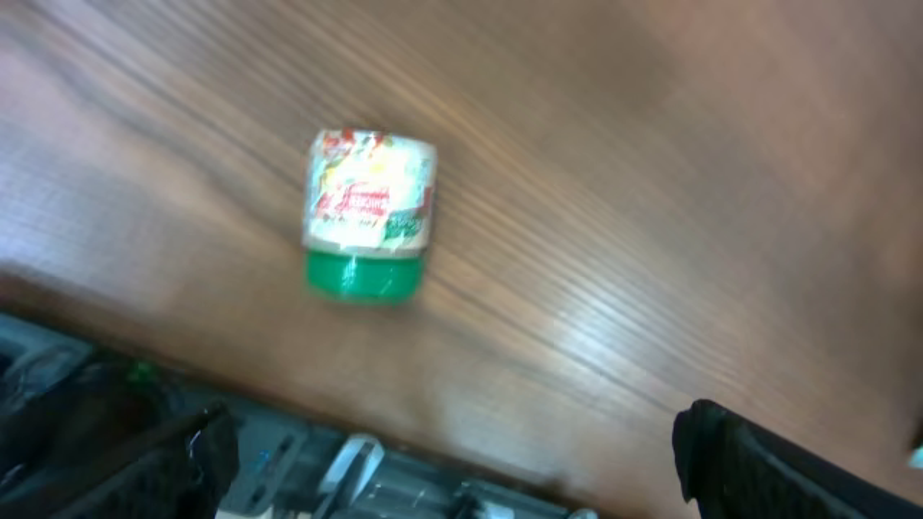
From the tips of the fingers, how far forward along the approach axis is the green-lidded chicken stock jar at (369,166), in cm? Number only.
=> 15.8
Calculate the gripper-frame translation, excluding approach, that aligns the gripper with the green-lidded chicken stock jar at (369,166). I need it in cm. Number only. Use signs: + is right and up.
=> -4.6, 1.2
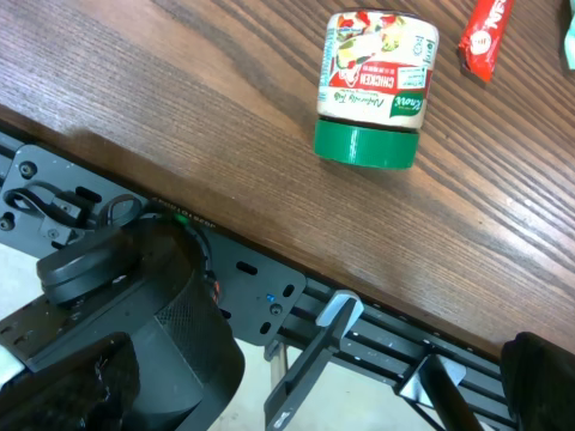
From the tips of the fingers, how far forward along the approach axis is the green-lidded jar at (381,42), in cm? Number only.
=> 15.6
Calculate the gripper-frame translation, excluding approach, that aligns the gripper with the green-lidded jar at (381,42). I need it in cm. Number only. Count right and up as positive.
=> 3.1, 6.5
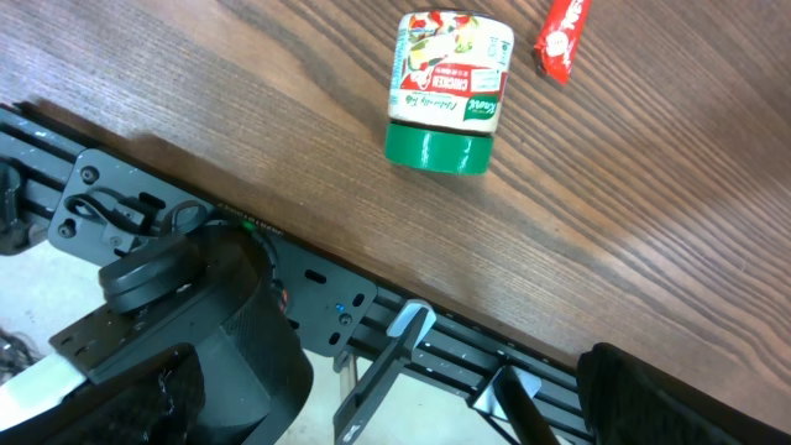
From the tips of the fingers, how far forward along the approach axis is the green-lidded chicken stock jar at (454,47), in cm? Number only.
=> 15.5
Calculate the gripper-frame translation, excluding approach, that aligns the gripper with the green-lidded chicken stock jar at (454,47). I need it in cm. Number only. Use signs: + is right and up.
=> 3.0, 6.3
